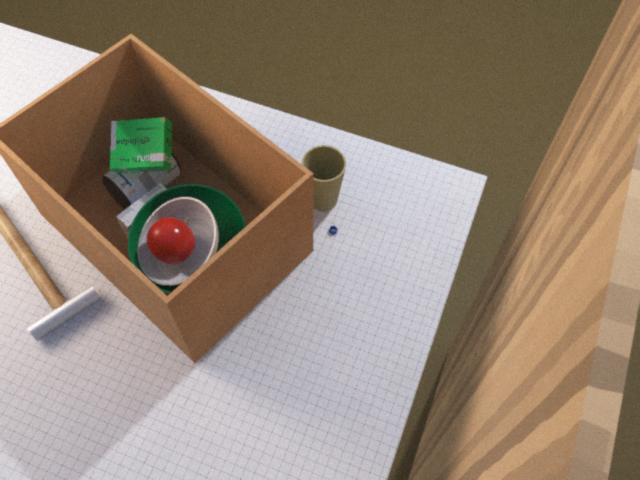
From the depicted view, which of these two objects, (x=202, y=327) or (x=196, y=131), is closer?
(x=202, y=327)

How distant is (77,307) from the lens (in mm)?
1029

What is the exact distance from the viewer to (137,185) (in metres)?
1.086

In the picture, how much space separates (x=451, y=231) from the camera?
112.3 centimetres

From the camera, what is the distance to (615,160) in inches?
21.13

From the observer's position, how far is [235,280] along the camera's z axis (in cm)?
93.4

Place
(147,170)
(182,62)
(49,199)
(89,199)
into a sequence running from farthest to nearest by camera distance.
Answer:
(182,62)
(89,199)
(147,170)
(49,199)

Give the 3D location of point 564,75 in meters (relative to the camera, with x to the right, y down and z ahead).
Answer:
(0.848, -0.571, 2.352)

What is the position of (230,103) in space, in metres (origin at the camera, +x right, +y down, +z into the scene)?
(-0.165, -0.252, 1.253)

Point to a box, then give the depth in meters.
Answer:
[141, 145], 1.050 meters

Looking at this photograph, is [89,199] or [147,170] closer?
[147,170]

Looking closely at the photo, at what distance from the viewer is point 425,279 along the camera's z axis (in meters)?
1.080

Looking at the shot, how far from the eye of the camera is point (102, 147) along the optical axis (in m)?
1.135

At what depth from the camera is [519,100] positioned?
2.296 meters

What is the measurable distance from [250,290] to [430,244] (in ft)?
1.023

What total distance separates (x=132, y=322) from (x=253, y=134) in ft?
1.145

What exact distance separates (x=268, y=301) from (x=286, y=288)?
36mm

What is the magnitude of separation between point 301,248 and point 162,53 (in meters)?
1.586
